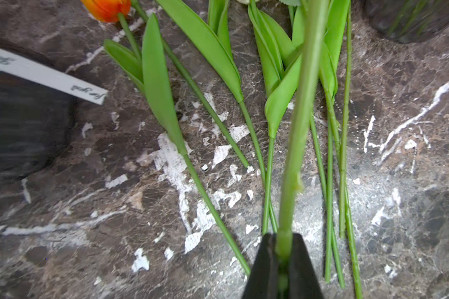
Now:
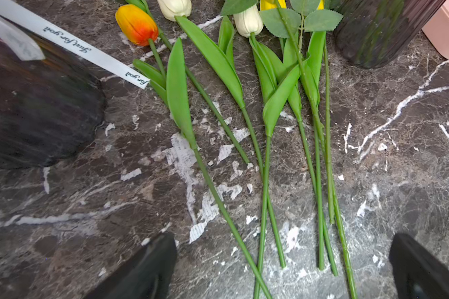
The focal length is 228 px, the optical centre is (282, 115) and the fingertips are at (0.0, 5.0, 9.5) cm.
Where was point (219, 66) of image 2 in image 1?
[207, 49]
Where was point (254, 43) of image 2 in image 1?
[254, 14]
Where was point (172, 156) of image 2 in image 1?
[160, 160]
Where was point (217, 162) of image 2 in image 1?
[211, 165]
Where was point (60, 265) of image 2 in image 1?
[54, 274]
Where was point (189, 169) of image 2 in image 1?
[181, 175]
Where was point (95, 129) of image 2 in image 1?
[69, 132]
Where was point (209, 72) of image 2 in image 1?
[198, 55]
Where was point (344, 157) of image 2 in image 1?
[362, 158]
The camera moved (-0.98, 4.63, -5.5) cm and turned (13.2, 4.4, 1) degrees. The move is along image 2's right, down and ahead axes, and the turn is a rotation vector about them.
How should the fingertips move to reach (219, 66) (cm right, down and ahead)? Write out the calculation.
In image 1: (207, 49)
Lens distortion: small
With the camera's turn undone = (207, 49) rotated by (-13.2, -4.4, -1) degrees = (190, 104)
Disparity in y = 104 - 66 = 38 px
Pixels from centre = 104 - 115 = -11 px
Depth = (focal length × move down - pixels from centre × move ahead) / disparity = (228 × 4.63 - (-11) × (-5.5)) / 38 = (1055.64 - 60.5) / 38 = 995.14 / 38 = 26.2 cm
Right of the camera ≈ -7.3 cm
Down from the camera ≈ -5.3 cm
From the fingertips = (right, down, depth) - fingertips = (-7.3, -5.3, 26.2) - (0.0, 5.0, 9.5) = (-7.3, -10.3, 16.7) cm
If I closed now, would that point be between the fingertips? no
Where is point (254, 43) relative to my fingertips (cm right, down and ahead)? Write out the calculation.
In image 1: (254, 14)
Lens distortion: small
With the camera's turn undone = (254, 14) rotated by (-13.2, -4.4, -1) degrees = (237, 72)
Disparity in y = 72 - 43 = 29 px
Pixels from centre = 72 - 115 = -43 px
Depth = (focal length × move down - pixels from centre × move ahead) / disparity = (228 × 4.63 - (-43) × (-5.5)) / 29 = (1055.64 - 236.5) / 29 = 819.14 / 29 = 28.2 cm
Right of the camera ≈ -3.5 cm
Down from the camera ≈ -8.3 cm
From the fingertips = (right, down, depth) - fingertips = (-3.5, -8.3, 28.2) - (0.0, 5.0, 9.5) = (-3.5, -13.3, 18.7) cm
If I closed now, would that point be between the fingertips? no
